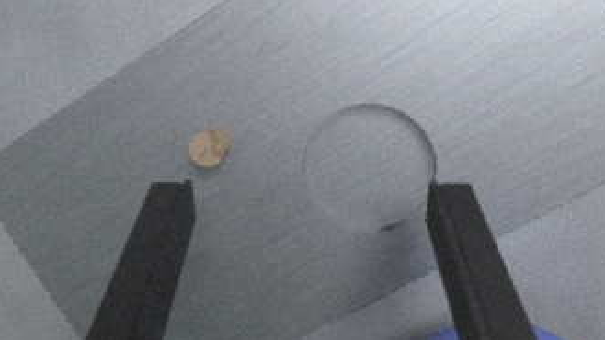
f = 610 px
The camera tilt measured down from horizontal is 76 degrees.
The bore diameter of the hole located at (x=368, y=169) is 0.03 m.
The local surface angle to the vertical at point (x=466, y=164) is 90 degrees.
